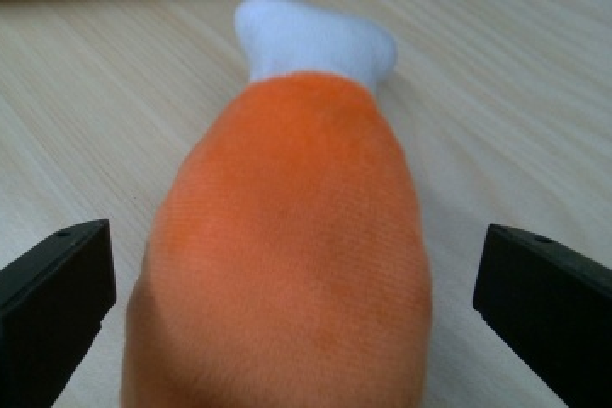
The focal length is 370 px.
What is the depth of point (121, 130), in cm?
14.3
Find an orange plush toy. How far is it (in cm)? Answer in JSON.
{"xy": [279, 311], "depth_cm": 7.6}
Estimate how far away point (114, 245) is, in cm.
12.9
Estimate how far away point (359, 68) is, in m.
0.111
